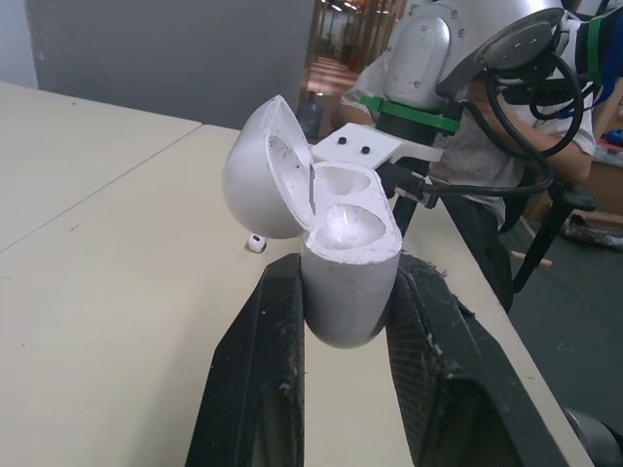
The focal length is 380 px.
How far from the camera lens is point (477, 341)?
63 mm

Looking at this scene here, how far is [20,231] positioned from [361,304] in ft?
1.045

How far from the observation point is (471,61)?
24.4 centimetres

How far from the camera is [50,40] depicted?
70.3cm

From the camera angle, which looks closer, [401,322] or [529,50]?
[401,322]

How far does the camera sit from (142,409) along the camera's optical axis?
0.623ft

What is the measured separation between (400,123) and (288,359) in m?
0.245

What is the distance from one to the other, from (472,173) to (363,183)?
931 millimetres

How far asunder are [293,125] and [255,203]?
0.110 ft

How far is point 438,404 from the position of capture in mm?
61

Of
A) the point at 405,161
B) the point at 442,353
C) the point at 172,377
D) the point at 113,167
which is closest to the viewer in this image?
the point at 442,353

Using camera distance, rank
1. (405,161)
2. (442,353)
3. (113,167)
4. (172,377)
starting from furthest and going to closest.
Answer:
(113,167)
(405,161)
(172,377)
(442,353)

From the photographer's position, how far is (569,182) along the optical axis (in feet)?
2.949

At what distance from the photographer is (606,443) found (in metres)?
0.340

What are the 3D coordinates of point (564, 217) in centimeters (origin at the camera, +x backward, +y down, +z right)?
(-92.4, -3.3, 61.4)

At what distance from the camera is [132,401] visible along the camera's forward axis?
19.2cm

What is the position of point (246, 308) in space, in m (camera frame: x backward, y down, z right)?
(-0.069, 0.014, -0.012)

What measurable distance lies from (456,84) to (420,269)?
222mm

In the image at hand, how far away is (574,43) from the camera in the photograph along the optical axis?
274mm

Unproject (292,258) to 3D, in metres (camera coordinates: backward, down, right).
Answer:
(-0.084, 0.006, -0.004)

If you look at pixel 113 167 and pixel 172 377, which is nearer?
pixel 172 377

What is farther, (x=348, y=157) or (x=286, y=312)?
(x=348, y=157)

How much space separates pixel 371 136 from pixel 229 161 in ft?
0.638
